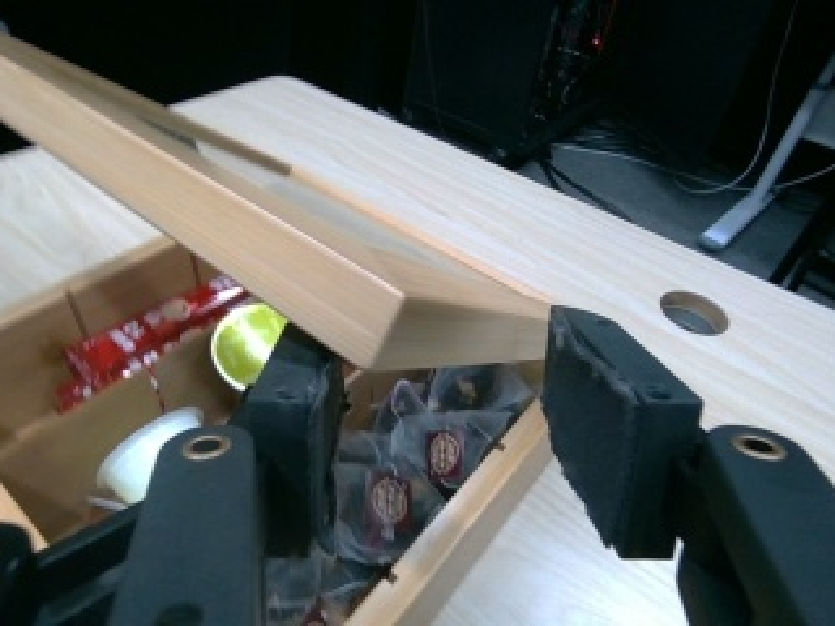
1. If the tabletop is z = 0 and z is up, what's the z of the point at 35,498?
1.8 inches
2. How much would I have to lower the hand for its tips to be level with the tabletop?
7.4 inches
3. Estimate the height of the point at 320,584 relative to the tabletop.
1.2 inches
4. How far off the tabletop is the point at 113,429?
2.1 inches
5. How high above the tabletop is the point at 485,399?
2.3 inches
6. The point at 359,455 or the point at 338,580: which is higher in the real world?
the point at 359,455
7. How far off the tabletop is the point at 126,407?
2.4 inches
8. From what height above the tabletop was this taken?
10.5 inches
